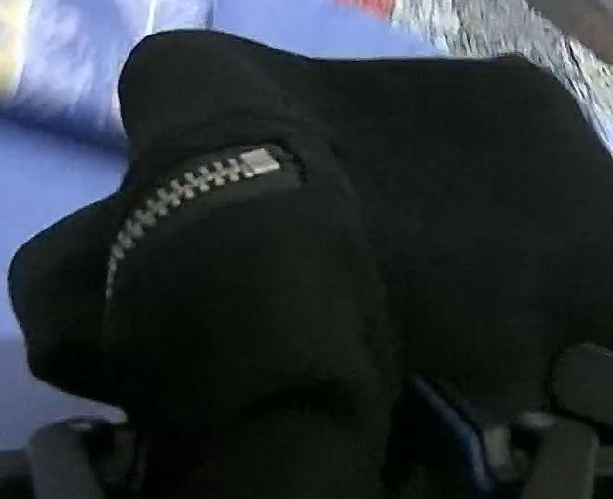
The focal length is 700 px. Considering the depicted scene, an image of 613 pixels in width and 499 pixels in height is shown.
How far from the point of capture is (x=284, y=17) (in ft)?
1.597

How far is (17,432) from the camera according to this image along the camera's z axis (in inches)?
9.79

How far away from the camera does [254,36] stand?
463 millimetres

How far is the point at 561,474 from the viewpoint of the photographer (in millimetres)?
83

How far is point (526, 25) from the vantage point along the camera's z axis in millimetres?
817

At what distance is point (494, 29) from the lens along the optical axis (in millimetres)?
722

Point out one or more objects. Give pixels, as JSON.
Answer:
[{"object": "black pants", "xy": [389, 239]}]

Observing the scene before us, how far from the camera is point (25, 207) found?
0.331m
